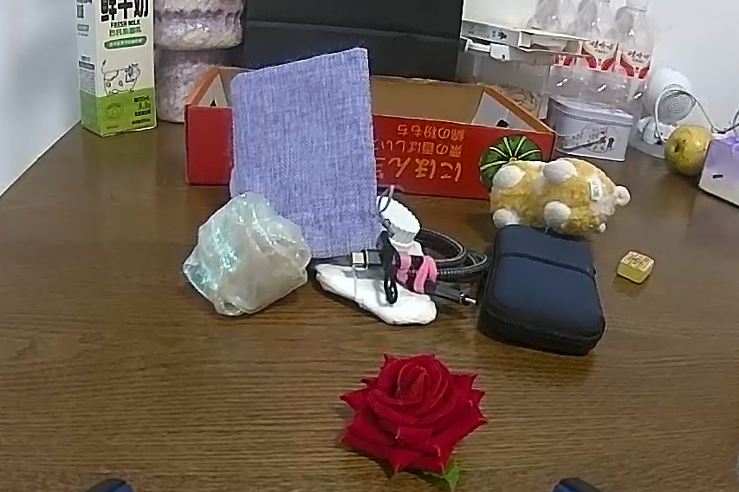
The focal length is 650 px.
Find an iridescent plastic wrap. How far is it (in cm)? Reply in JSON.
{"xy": [249, 262], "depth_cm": 34.2}
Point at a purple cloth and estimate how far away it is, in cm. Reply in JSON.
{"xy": [301, 117], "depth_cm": 40.3}
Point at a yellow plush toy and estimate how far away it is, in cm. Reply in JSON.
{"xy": [566, 195], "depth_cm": 41.5}
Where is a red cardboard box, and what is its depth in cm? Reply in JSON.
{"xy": [436, 129], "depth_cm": 52.8}
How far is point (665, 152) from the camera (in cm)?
77.4
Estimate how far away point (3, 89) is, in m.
0.781
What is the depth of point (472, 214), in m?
0.535
